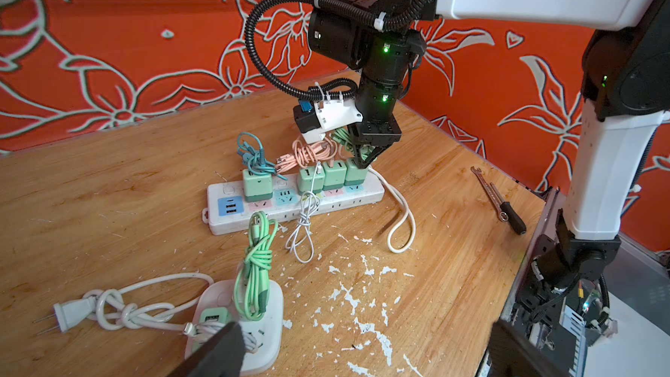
Moving forward 0.66 meters along where it's aimed, does the hand stay short of the blue socket located at 282,198? (Y/N)
N
Is the two-pin plug located at 64,315 less than 0.2 meters from the gripper's fingertips? (Y/N)
N
Left/right offset of the blue socket located at 282,198 with respect to the end effector?
left: 0.138 meters
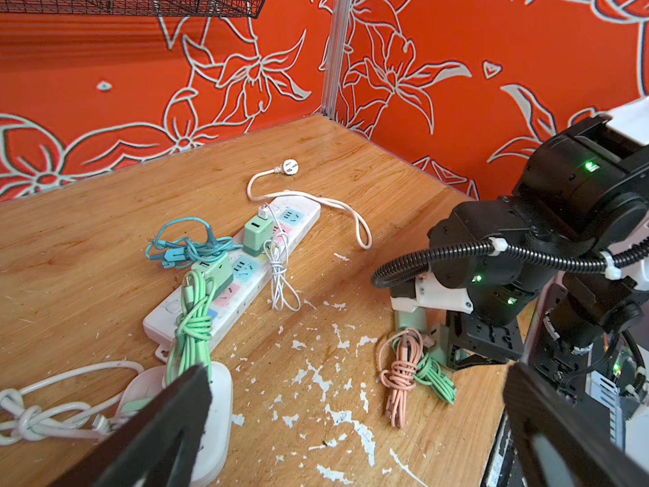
Moving forward 0.1 meters along where it's aimed, does the hand stay short of the white socket cube located at 221,390? (Y/N)
Y
Is the power strip located at 244,295 less than 0.2 meters from the gripper's fingertips? (Y/N)
N
Left/right offset of the white socket cube located at 221,390 with respect to the end effector?
left: 0.135 meters
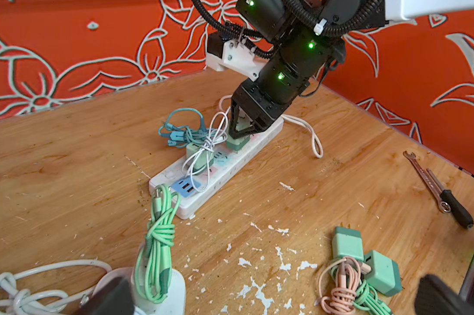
Moving forward 0.6 meters along where it's aimed, does the hand stay short of the power strip located at 238,162? (Y/N)
N
Left/right offset of the power strip located at 238,162 with respect to the end effector?
left: 0.056 meters
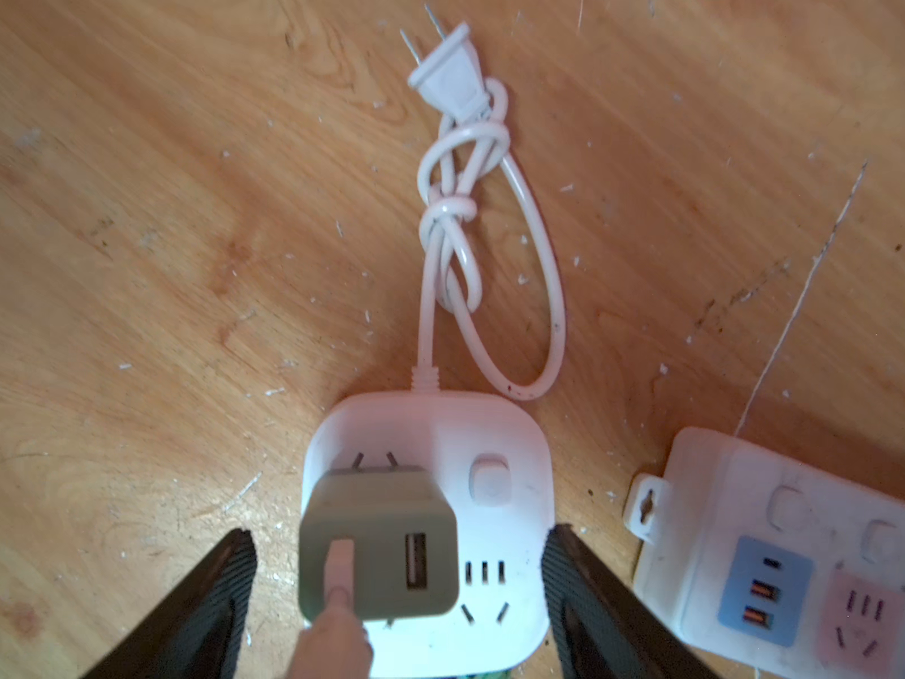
Moving forward 0.028 meters along where it's aimed, does the hand stay short of the square white socket block located at 509,422? (Y/N)
Y
Left/right offset of the square white socket block located at 509,422 with respect to the end effector?
right: 0.045 meters
